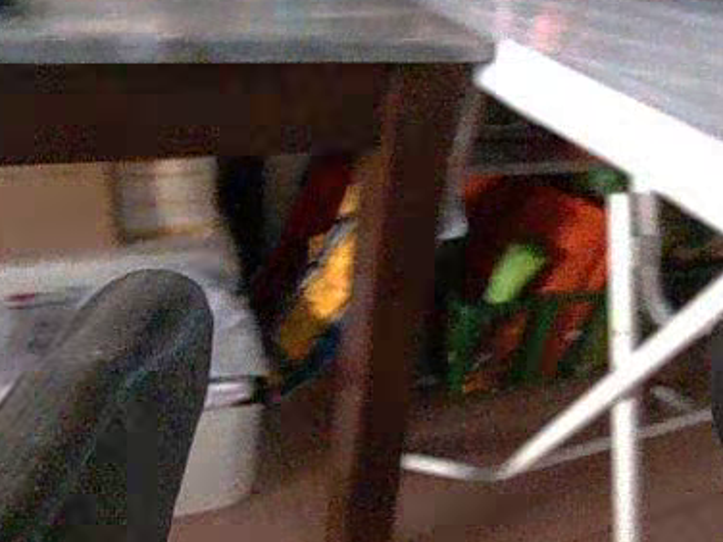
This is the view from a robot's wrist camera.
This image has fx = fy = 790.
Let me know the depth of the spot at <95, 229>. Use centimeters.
Maybe 103.9 centimeters.
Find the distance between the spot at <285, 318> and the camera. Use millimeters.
The spot at <285, 318> sits about 1094 millimeters away.
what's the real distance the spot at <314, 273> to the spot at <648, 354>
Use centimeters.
My estimate is 46.0 centimeters.
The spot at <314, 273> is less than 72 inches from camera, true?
yes
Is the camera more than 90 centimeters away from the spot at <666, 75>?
no
